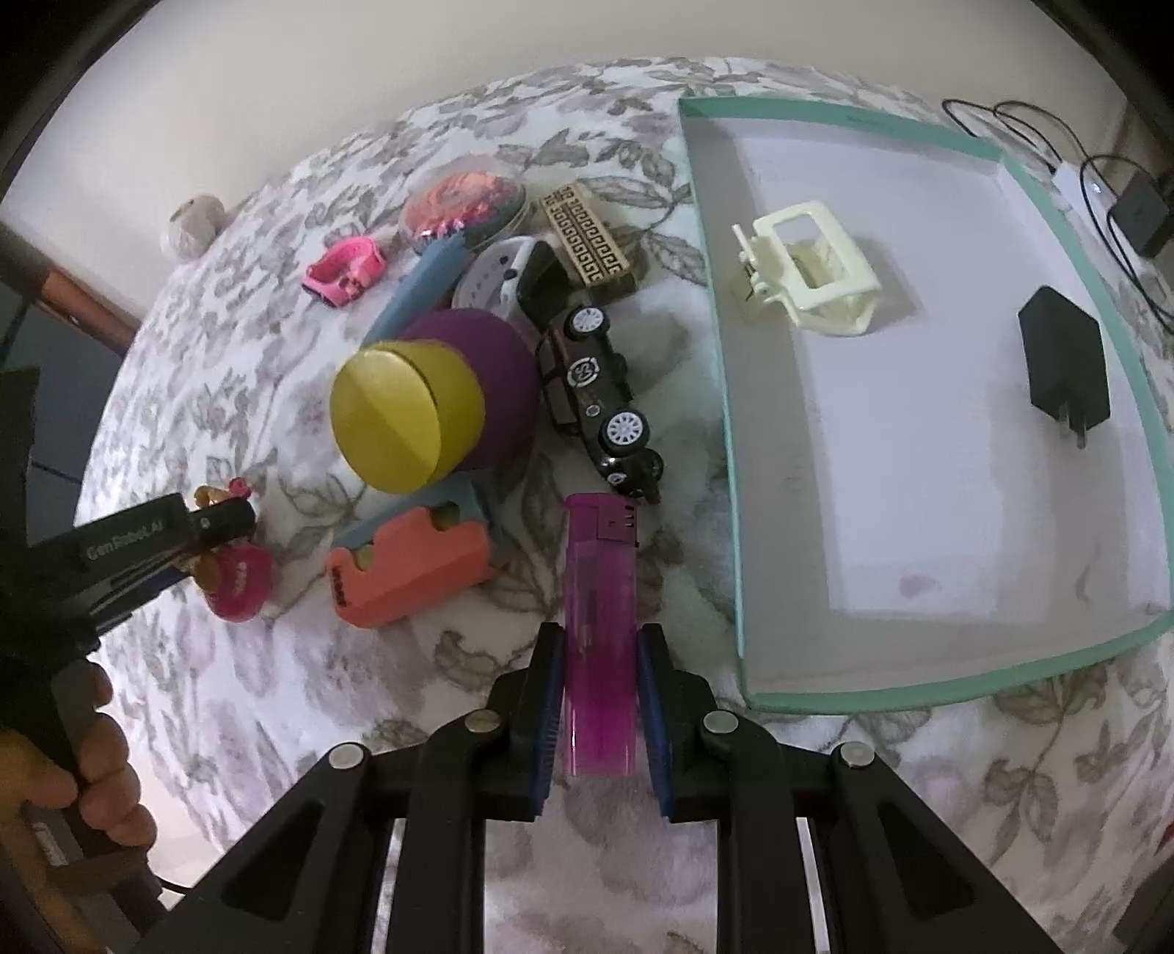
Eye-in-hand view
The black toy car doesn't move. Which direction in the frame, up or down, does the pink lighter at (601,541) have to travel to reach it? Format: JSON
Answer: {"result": "up"}
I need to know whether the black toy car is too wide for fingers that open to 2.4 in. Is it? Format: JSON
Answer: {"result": false}
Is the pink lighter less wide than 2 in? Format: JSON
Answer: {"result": true}
